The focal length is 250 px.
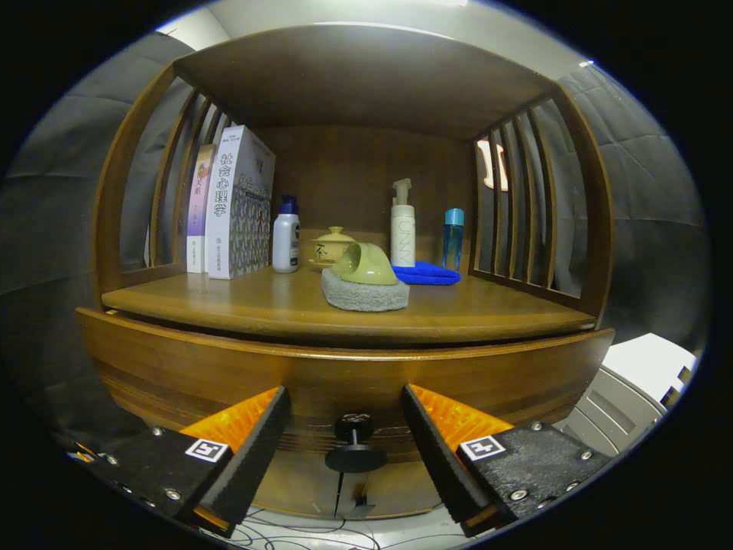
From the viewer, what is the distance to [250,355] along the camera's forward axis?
13.3 centimetres

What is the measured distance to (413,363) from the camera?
0.14 metres

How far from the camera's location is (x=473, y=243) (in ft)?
1.65

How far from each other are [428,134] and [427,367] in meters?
0.55

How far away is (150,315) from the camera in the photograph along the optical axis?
0.496 feet

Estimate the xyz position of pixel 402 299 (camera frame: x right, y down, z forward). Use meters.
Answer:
(0.032, 0.025, 0.219)

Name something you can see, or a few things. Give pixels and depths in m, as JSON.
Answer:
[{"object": "pump bottle", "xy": [402, 225], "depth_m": 0.412}, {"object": "small lidded teapot", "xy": [330, 245], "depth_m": 0.372}, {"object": "blue cloth", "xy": [427, 273], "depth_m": 0.348}, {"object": "blue bottle", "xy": [453, 237], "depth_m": 0.412}, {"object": "white bottle", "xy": [286, 237], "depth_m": 0.355}, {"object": "grey sponge", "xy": [365, 294], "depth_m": 0.205}]

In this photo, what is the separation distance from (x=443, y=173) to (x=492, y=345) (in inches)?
17.62

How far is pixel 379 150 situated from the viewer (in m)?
0.47

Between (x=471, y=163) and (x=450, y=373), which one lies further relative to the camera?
(x=471, y=163)

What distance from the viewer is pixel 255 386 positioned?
0.13m

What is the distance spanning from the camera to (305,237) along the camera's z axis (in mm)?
481

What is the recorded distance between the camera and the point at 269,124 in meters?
0.42

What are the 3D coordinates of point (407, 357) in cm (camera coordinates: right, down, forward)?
(2.6, 5.7, 14.4)

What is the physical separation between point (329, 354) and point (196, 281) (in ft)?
0.76

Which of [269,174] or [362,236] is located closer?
[269,174]

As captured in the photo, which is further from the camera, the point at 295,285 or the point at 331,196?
the point at 331,196

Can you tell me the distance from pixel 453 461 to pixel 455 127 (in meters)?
0.57
